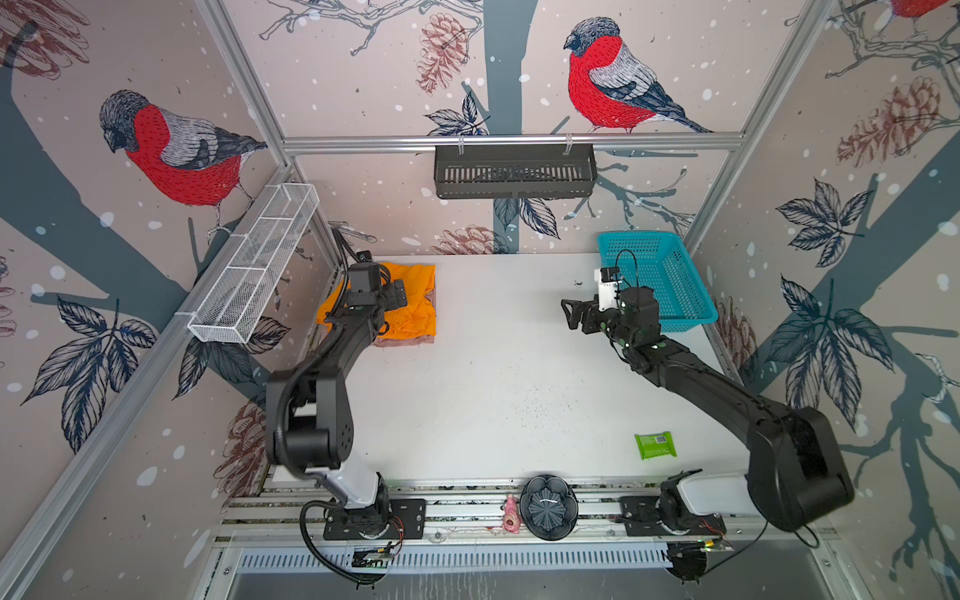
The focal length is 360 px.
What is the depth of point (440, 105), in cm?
89.9
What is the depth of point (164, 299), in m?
0.66
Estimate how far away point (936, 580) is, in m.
0.56
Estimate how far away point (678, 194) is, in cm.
107.8
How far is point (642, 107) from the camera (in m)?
0.91
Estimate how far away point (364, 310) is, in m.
0.68
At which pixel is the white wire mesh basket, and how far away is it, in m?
(234, 307), 0.714 m
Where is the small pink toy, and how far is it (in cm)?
(512, 518), 71.4 cm
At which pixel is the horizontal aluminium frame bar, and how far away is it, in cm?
(440, 141), 95.4 cm
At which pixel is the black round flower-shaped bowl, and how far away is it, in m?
(549, 508), 0.748 m
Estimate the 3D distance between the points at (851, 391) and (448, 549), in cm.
81.5
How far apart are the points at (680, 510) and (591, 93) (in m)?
0.91
